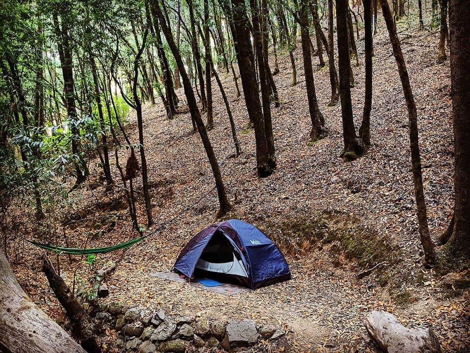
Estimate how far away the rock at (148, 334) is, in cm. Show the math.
Edge pixels: (151, 326), (142, 339)
Actual size ≈ 28.6 cm
Size in the image = √((151 - 142)² + (339 - 326)²) = 16 px
Focal length ≈ 310 px
Depth = focal length · actual size / size in the image = 310 · 28.6 / 16 = 554.1 cm
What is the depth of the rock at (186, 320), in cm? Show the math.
Edge pixels: (175, 321), (194, 319)
Actual size ≈ 32.9 cm
Size in the image = √((194 - 175)² + (321 - 319)²) = 19 px
Depth = focal length · actual size / size in the image = 310 · 32.9 / 19 = 536.8 cm
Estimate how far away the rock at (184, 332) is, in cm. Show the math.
Edge pixels: (177, 332), (193, 332)
Actual size ≈ 26.8 cm
Size in the image = 193 - 177 = 16 px
Depth = focal length · actual size / size in the image = 310 · 26.8 / 16 = 519.2 cm
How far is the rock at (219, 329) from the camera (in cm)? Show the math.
Edge pixels: (220, 319), (220, 338)
Actual size ≈ 29.4 cm
Size in the image = 338 - 319 = 19 px
Depth = focal length · actual size / size in the image = 310 · 29.4 / 19 = 479.7 cm
